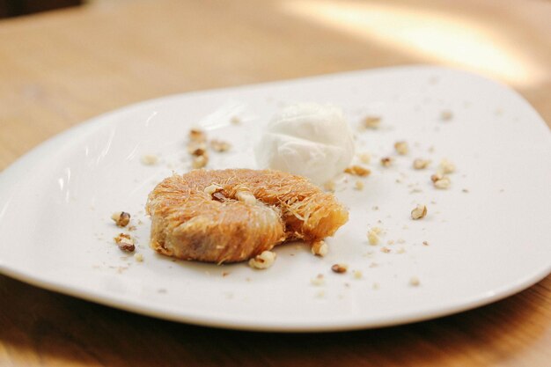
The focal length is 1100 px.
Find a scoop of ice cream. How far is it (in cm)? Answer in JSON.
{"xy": [307, 142], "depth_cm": 54.3}
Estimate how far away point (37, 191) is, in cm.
51.0
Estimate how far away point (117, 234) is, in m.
0.492
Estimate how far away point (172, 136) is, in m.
0.593
